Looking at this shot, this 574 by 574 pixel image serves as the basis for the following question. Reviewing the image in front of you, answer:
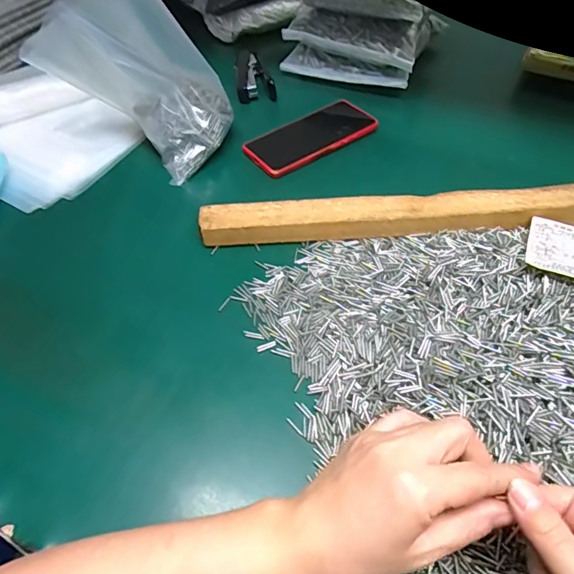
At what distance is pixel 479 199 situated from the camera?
468 millimetres

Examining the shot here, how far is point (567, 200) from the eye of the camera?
0.456 meters

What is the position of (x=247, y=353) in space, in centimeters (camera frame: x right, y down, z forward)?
(-3.4, 5.8, 40.2)

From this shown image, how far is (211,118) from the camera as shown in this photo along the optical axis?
551 mm

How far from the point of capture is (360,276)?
1.429 ft

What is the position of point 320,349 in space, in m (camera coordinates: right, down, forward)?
(0.028, 0.053, 0.394)

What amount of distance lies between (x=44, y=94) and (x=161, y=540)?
595 mm

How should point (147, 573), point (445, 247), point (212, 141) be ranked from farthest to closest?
1. point (212, 141)
2. point (445, 247)
3. point (147, 573)

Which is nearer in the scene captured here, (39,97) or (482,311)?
(482,311)

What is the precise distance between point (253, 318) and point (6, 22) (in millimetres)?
671

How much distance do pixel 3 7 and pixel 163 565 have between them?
834 millimetres

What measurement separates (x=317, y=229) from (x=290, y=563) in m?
0.303

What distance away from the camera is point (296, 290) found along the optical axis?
43.5cm

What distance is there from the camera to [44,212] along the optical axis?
53.6 cm

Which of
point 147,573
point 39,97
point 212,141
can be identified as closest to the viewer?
point 147,573

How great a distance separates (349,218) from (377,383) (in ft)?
0.570

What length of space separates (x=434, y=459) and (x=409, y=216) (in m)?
0.270

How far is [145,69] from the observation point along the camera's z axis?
0.507 m

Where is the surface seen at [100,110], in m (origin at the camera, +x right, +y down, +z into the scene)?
(-0.260, -0.245, 0.645)

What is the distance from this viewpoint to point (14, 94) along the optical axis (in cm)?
60.4

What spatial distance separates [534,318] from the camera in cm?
38.7

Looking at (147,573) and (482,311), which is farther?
(482,311)

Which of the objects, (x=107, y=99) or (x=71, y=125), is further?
(x=71, y=125)
